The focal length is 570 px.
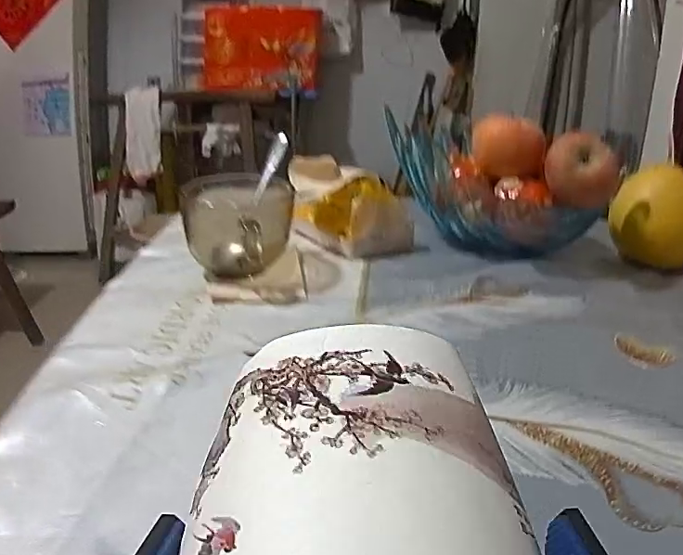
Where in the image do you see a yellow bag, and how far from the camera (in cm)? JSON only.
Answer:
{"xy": [360, 212], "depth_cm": 56.8}

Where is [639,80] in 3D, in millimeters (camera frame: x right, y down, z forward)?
(823, -593, 1401)

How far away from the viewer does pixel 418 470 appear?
0.093 m

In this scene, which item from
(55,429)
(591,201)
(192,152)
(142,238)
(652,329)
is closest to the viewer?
(55,429)

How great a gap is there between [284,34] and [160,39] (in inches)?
27.13

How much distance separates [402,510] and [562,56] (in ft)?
8.085

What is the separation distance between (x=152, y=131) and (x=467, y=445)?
7.042 feet

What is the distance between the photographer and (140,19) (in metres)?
2.280

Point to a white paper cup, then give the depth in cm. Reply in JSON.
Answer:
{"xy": [353, 464], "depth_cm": 9.3}

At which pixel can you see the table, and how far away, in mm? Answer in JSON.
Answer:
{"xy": [91, 427], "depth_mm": 306}

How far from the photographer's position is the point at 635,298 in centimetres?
53.5

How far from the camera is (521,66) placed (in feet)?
7.142

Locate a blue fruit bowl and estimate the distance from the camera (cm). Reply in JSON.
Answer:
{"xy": [496, 212], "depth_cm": 57.9}

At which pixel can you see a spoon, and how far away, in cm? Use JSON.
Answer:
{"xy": [272, 161], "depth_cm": 55.1}

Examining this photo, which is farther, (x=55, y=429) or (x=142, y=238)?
(x=142, y=238)

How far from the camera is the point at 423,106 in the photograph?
2.421 meters

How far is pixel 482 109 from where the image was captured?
2.267m

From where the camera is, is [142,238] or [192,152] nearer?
[142,238]

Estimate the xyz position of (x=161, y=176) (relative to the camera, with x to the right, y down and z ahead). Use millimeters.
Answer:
(-704, -412, 2166)

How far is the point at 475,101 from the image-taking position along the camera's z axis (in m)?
2.260

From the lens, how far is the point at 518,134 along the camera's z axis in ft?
1.903

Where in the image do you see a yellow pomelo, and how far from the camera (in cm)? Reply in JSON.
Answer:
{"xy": [656, 212], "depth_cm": 59.0}

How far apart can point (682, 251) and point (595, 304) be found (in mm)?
194
